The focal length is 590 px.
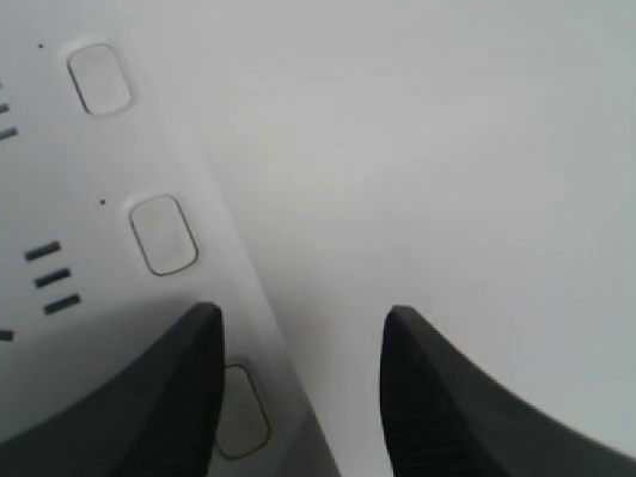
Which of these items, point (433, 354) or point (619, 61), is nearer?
point (433, 354)

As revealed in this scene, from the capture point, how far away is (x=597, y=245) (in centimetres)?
17.5

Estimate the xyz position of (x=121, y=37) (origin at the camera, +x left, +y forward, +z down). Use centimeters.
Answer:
(4.9, 14.3, -5.0)

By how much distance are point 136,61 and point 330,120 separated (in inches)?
2.27

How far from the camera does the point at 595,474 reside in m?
0.063

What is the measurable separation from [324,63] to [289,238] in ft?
0.180

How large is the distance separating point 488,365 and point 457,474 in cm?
9.5

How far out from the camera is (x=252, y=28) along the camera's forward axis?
176 millimetres

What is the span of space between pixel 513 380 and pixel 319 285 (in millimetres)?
58

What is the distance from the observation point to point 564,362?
167mm

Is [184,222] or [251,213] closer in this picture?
[184,222]

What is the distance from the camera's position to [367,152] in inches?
6.78

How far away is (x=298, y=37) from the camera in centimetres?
17.7

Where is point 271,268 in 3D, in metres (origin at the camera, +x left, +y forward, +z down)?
(0.013, 0.162, 0.008)

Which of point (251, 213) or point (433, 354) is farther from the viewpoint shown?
point (251, 213)

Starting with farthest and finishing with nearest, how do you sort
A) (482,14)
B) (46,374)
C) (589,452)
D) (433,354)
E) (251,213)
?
1. (482,14)
2. (251,213)
3. (46,374)
4. (433,354)
5. (589,452)

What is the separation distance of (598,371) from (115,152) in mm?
140

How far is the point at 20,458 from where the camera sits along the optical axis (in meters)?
0.062

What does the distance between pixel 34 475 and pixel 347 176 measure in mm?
125

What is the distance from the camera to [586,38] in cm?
18.9

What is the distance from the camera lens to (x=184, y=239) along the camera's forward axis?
13.5 centimetres

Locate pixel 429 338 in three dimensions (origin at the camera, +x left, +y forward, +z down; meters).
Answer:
(-0.019, 0.103, 0.017)

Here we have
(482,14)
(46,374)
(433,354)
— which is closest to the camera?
(433,354)
